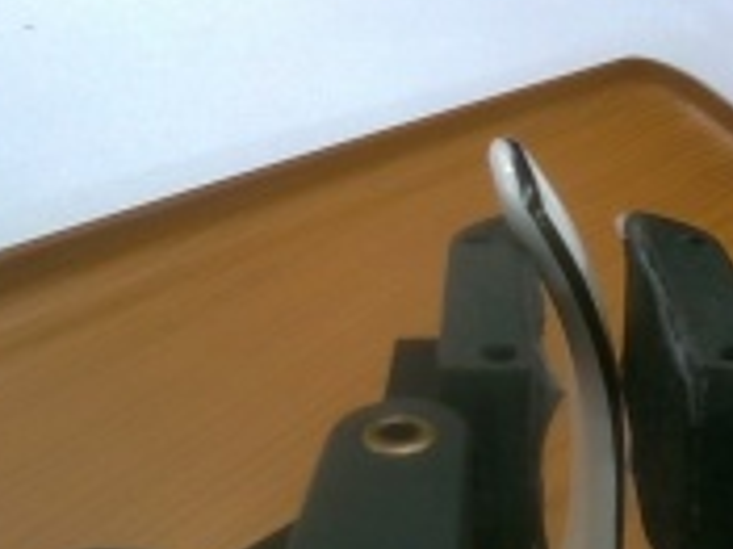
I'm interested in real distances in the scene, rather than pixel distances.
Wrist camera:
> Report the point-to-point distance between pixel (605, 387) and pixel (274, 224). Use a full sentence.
A straight line from pixel (605, 387) to pixel (274, 224) would be 16.9 centimetres long.
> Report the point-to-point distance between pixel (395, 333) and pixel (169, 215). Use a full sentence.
A straight line from pixel (395, 333) to pixel (169, 215) would be 6.2 centimetres long.
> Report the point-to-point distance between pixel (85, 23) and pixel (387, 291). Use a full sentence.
A straight line from pixel (85, 23) to pixel (387, 291) would be 13.1 centimetres long.
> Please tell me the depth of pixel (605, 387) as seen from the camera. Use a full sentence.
The photo places pixel (605, 387) at a depth of 8.8 centimetres.
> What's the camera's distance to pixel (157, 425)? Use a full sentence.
Pixel (157, 425) sits 19.5 centimetres from the camera.
